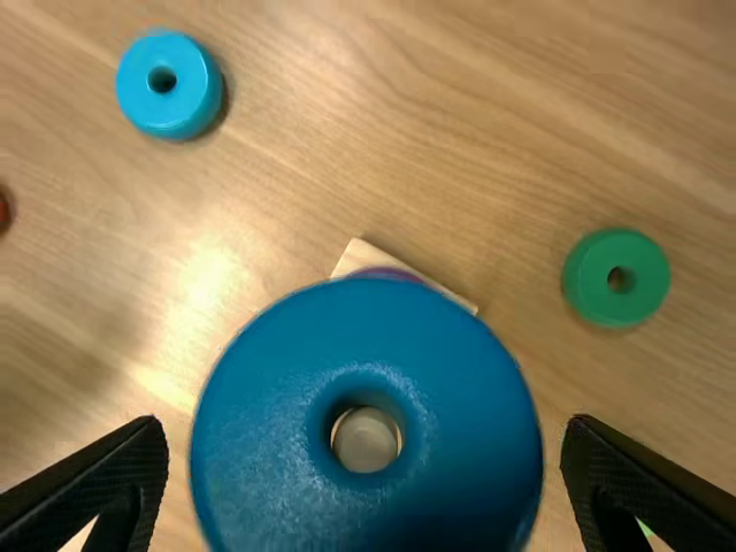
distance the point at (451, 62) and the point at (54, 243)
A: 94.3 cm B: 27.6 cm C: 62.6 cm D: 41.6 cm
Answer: B
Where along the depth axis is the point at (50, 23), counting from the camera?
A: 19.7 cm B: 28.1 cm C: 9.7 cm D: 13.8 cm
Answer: B
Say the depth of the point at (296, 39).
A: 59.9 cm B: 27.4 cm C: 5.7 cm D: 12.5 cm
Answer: B
